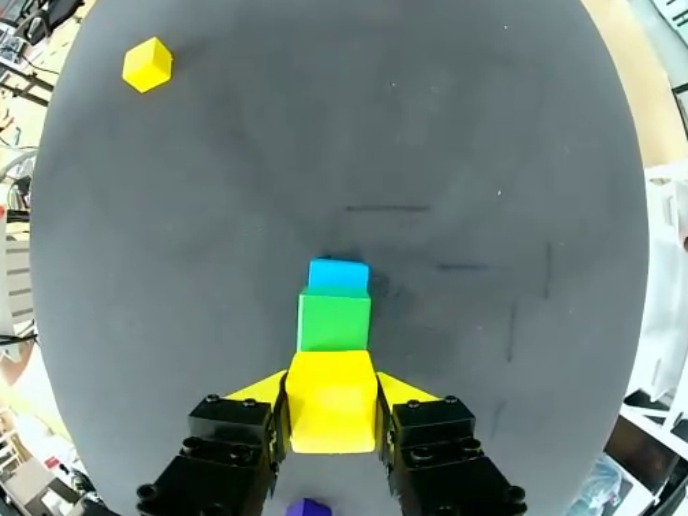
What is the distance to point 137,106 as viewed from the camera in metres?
0.167

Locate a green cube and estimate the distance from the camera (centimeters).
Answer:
(335, 323), 11.9 centimeters

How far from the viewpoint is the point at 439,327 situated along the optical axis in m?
0.176

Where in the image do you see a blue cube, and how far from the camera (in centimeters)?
(337, 277), 14.4 centimeters

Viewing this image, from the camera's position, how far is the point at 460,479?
4.7 cm

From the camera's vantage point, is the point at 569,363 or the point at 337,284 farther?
the point at 569,363

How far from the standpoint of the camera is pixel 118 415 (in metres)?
0.179

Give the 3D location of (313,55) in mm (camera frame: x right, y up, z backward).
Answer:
(-21, 143, -167)

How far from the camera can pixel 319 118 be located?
6.68 inches

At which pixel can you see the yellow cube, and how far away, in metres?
(331,393), 0.086 metres

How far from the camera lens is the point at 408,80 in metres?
0.168

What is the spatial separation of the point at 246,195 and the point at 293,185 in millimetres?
30

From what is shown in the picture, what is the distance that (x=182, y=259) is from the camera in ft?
0.568

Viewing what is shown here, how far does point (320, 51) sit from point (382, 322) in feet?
0.628

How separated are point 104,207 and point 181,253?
0.091m

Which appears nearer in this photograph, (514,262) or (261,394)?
(261,394)

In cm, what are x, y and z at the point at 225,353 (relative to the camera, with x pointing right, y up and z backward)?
(-8.0, -6.4, -17.6)

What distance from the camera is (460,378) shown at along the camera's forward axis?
0.178 meters

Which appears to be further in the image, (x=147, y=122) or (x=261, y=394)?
(x=147, y=122)

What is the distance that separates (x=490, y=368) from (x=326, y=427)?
146mm
